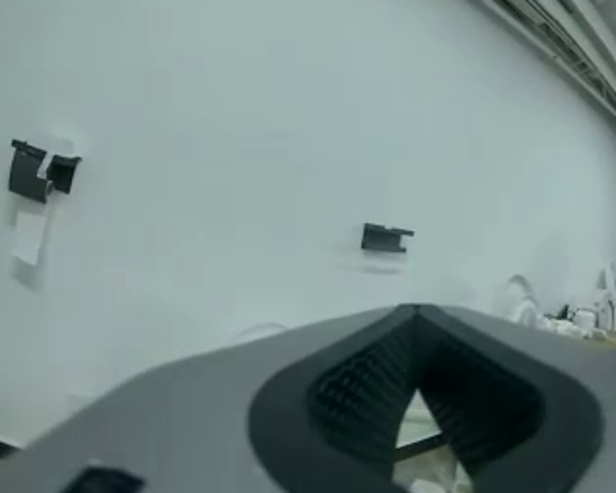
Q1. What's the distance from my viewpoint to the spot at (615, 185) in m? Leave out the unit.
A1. 1.88

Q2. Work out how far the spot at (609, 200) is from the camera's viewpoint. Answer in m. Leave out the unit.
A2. 1.83

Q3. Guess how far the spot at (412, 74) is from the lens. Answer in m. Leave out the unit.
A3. 1.09

